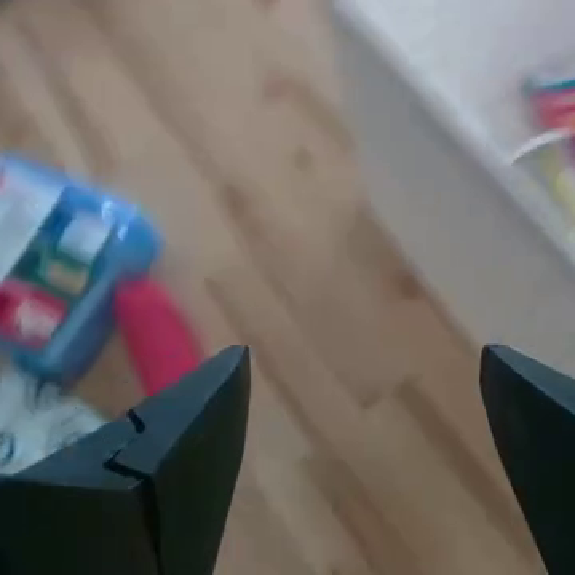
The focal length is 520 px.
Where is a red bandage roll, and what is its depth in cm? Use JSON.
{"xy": [163, 350], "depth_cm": 37.1}
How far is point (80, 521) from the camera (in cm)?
4.4
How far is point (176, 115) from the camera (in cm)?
47.6
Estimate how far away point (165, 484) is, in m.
0.062
